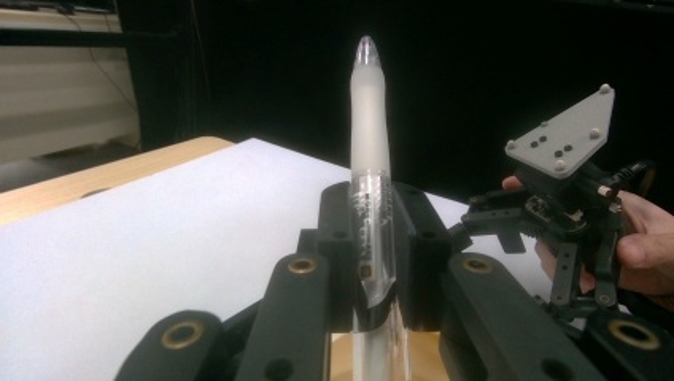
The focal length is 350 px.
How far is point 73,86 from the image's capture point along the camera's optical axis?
136.9 cm

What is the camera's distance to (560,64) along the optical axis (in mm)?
655

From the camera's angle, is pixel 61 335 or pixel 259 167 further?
pixel 259 167

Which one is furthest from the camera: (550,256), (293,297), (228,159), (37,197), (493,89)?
(493,89)

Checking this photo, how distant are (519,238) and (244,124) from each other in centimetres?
94.0

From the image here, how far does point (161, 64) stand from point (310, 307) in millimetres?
1490

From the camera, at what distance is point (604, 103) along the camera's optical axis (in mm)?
244

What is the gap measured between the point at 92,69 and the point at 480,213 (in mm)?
1664

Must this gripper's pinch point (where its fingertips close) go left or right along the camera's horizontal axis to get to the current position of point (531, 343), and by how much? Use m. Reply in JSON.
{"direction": "right", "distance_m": 0.019}

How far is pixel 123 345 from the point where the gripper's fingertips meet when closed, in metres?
0.204

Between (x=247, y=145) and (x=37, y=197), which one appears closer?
(x=37, y=197)

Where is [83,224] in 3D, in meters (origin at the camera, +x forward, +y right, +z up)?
(0.321, -0.238, -0.032)

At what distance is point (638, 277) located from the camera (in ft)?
0.886

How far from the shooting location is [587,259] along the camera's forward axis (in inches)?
9.27

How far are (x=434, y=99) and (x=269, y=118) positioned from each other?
485mm

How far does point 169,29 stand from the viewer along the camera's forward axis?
115.0 centimetres

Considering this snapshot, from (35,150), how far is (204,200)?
1.399 meters

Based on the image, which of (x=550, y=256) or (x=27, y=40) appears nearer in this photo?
(x=550, y=256)

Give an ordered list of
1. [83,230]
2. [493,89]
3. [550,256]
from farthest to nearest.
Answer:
1. [493,89]
2. [83,230]
3. [550,256]

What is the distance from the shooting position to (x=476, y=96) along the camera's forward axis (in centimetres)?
73.1

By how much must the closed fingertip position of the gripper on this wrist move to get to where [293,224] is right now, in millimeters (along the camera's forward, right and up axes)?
(264, -58, -30)

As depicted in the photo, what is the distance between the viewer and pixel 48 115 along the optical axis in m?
1.329

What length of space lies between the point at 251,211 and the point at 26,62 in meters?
1.396

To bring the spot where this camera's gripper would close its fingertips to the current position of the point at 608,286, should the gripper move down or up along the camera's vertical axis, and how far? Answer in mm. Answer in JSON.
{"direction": "down", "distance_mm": 50}

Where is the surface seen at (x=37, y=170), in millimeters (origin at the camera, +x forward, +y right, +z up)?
(1555, -1363, 92)

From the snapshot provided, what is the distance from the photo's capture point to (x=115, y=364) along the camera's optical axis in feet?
0.683

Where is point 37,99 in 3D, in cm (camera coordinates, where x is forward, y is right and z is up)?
(127.9, -112.1, 34.3)
